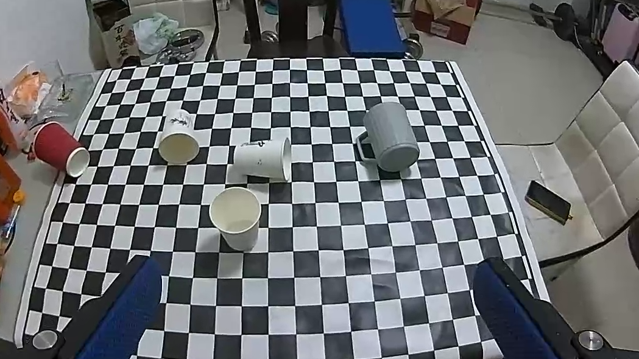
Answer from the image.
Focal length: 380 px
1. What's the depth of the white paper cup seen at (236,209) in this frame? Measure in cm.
51.1
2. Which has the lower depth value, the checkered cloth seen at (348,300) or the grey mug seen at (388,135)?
checkered cloth
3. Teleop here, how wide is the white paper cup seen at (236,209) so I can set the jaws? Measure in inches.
2.7
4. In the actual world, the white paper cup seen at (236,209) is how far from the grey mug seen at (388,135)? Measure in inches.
11.0
